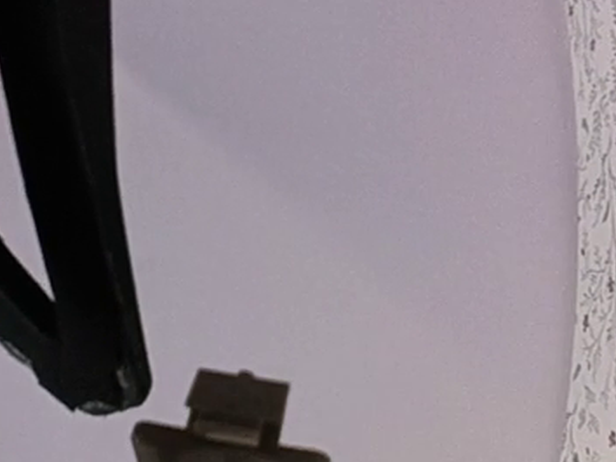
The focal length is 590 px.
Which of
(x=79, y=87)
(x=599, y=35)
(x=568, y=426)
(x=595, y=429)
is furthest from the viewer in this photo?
(x=568, y=426)

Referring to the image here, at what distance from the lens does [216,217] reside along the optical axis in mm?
713

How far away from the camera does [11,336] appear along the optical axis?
8.3 centimetres

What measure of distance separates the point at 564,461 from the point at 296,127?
1.654 feet

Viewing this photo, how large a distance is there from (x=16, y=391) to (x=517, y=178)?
687 mm

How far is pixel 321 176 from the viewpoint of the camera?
0.71 m

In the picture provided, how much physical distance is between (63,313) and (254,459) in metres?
0.03

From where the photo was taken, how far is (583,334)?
1.945 ft

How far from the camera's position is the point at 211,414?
0.07 metres

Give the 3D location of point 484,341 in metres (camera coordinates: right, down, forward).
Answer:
(0.204, 0.124, 0.656)

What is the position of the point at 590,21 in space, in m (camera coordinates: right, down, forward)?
(0.320, -0.232, 0.590)

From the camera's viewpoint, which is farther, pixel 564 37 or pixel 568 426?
pixel 564 37

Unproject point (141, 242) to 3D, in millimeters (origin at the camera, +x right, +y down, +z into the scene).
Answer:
(-207, 14, 720)

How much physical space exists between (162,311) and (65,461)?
239mm

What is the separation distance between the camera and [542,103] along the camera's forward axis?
0.69 metres

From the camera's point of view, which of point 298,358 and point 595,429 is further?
point 298,358

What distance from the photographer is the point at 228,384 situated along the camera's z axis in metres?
0.07

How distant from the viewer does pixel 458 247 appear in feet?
2.22

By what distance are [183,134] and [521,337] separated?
1.572 ft

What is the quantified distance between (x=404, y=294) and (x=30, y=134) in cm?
63.0

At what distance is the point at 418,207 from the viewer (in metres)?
0.69

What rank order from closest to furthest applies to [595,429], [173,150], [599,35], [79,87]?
[79,87], [595,429], [599,35], [173,150]

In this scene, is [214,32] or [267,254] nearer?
[267,254]
